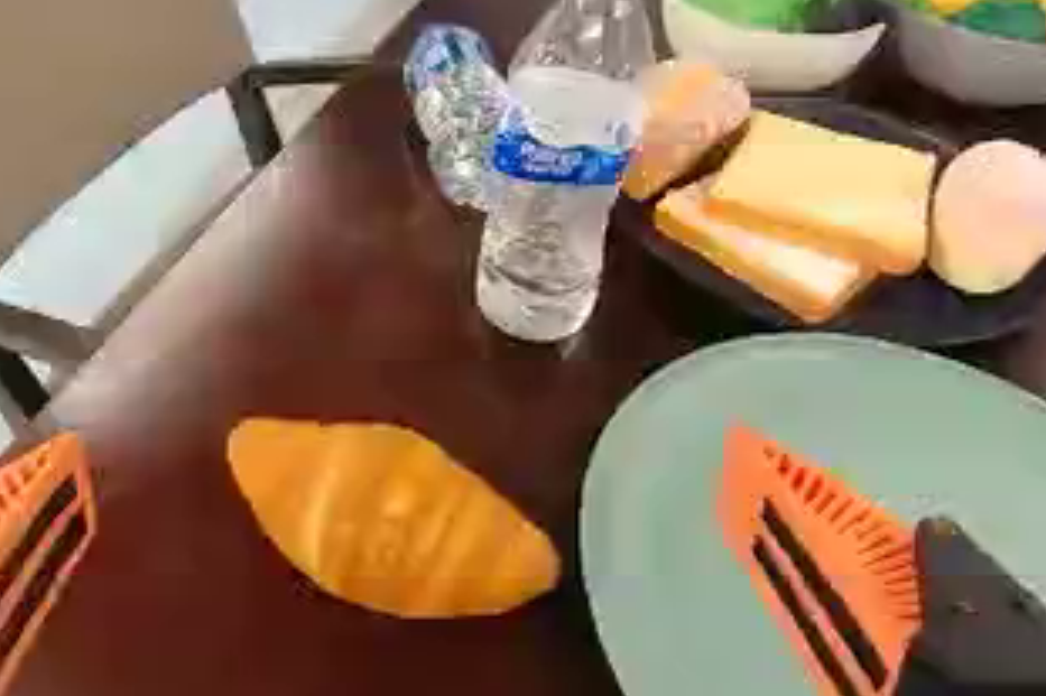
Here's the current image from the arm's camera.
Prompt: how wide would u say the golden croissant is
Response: The golden croissant is roughly 0.070 m across.

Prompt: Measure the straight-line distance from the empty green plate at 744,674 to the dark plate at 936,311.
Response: The empty green plate at 744,674 and the dark plate at 936,311 are 0.250 m apart.

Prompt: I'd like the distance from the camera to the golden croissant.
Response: The distance from the camera to the golden croissant is 0.300 m.

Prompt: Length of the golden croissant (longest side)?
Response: Judging from the image, the golden croissant is about 0.132 m long.

